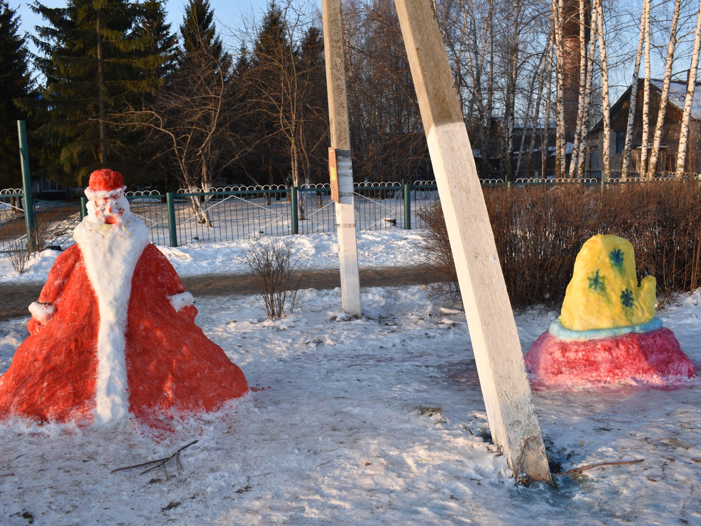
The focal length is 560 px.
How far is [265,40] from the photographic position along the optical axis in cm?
1914

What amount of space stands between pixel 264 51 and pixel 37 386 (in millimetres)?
16942

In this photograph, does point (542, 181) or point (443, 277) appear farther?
point (542, 181)

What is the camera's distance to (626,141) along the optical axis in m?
18.3

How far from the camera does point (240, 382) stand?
3787 millimetres

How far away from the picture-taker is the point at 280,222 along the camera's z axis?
718 inches

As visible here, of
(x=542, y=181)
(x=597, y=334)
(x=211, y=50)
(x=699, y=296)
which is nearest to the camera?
(x=597, y=334)

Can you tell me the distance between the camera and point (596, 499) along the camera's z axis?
8.85ft

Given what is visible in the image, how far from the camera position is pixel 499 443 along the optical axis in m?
3.06

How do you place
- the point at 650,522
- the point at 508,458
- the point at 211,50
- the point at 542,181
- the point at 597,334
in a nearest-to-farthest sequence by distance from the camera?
the point at 650,522, the point at 508,458, the point at 597,334, the point at 542,181, the point at 211,50

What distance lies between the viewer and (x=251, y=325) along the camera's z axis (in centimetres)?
626

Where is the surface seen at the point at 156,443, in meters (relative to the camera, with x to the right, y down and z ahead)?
(-1.13, 1.05, 3.22)

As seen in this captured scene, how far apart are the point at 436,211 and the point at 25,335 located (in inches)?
197

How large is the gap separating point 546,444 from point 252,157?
79.6ft

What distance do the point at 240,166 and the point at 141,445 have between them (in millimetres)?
29095

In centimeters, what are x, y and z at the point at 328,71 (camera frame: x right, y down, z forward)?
(-24, -212, 617)

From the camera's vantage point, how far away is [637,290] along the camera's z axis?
173 inches

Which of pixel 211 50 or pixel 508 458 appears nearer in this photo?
pixel 508 458

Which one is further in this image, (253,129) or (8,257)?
(253,129)

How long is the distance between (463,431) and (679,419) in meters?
1.37

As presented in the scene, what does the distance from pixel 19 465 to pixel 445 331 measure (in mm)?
4171

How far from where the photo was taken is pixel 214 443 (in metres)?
3.28

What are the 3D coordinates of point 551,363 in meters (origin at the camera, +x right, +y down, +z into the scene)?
(1.57, 0.78, 4.41)
